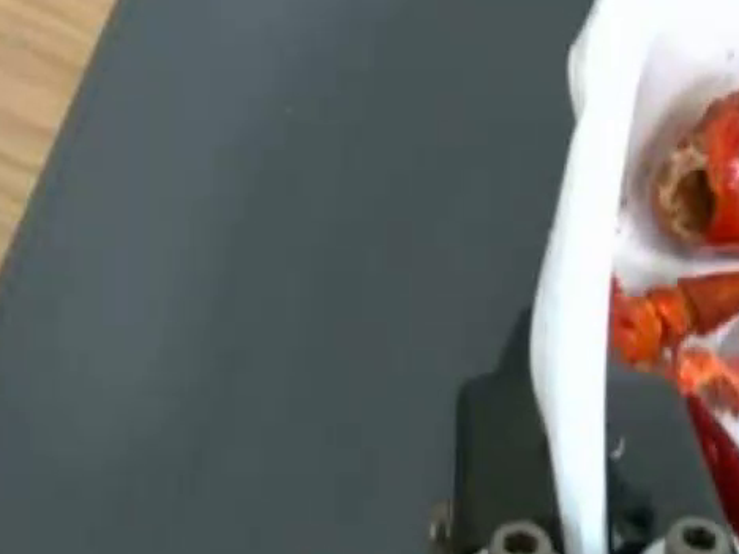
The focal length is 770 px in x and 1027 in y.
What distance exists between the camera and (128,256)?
7.33 inches

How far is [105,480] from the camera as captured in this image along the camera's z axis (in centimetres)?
17.0

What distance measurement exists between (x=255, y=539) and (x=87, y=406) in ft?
0.138

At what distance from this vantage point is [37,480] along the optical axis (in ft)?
0.554

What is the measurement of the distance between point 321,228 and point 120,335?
0.160 feet

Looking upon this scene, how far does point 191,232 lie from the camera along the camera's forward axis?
0.622ft

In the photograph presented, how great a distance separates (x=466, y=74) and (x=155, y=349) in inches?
3.78

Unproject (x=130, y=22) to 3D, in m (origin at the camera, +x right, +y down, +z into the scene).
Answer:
(-0.058, -0.047, 0.207)

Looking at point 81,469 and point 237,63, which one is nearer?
point 81,469

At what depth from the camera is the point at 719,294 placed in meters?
0.175

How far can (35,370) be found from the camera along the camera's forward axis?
17.6 cm

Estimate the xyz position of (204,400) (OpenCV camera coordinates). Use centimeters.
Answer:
(-3.6, 2.1, 17.7)

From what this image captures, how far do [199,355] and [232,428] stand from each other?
15 millimetres

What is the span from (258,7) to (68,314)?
0.252 ft

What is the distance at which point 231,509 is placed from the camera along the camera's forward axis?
0.554ft

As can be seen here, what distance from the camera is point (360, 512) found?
170 millimetres

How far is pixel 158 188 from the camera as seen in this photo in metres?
0.193

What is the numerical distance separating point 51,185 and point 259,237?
0.047 m

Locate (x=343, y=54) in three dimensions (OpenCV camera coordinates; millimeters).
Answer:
(-6, -44, 210)
